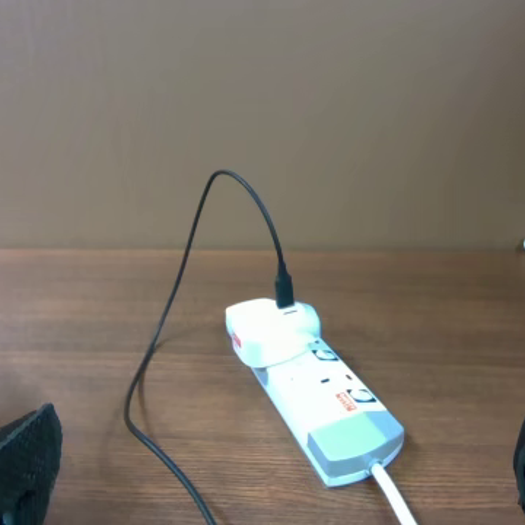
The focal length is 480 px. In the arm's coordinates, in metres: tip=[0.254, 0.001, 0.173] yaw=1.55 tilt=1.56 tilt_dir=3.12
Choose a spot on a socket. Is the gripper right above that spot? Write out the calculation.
Socket: pixel (315, 385)
Where the gripper would land: below the picture
Offset right in the picture ≈ 0.021 m
Offset up in the picture ≈ 0.211 m
Picture right, in the arm's axes = (cos(yaw), sin(yaw)) = (cos(1.55), sin(1.55)) = (0.021, 1.000)
Picture up, in the arm's axes = (-sin(yaw), cos(yaw)) = (-1.000, 0.021)
Move = offset right × picture right + offset up × picture up = 0.021 × (0.021, 1.000) + 0.211 × (-1.000, 0.021) = (-0.211, 0.025) m
Target = tip + move = (0.254, 0.001) + (-0.211, 0.025) = (0.043, 0.026) m
Length of the move = √((-0.211)² + 0.025²) = 0.212 m
Lined up (within 0.02 m)? 0.212 ≥ 0.02, so no
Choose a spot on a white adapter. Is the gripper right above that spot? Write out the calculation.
White adapter: pixel (271, 328)
Where the gripper would land: below the picture
Offset right in the picture ≈ -0.013 m
Offset up in the picture ≈ 0.242 m
Picture right, in the arm's axes = (cos(yaw), sin(yaw)) = (cos(1.55), sin(1.55)) = (0.021, 1.000)
Picture up, in the arm's axes = (-sin(yaw), cos(yaw)) = (-1.000, 0.021)
Move = offset right × picture right + offset up × picture up = -0.013 × (0.021, 1.000) + 0.242 × (-1.000, 0.021) = (-0.242, -0.008) m
Target = tip + move = (0.254, 0.001) + (-0.242, -0.008) = (0.012, -0.007) m
Length of the move = √((-0.242)² + (-0.008)²) = 0.242 m
Lined up (within 0.02 m)? 0.242 ≥ 0.02, so no
